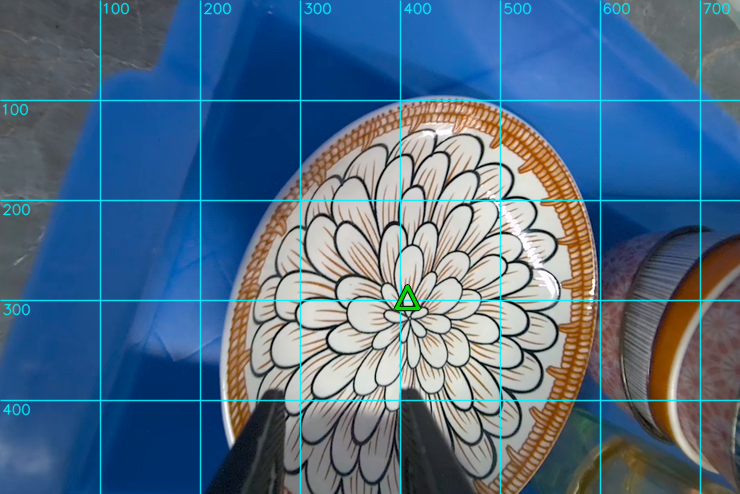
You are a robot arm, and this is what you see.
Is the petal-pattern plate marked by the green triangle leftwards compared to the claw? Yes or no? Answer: no
